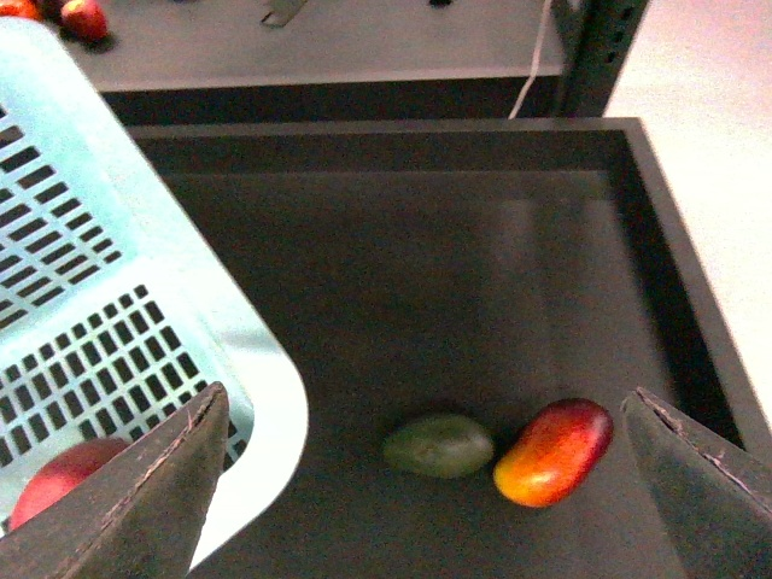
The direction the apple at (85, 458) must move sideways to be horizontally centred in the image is right.
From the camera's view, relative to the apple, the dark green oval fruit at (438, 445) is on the right.
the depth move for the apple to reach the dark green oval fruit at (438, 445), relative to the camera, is farther
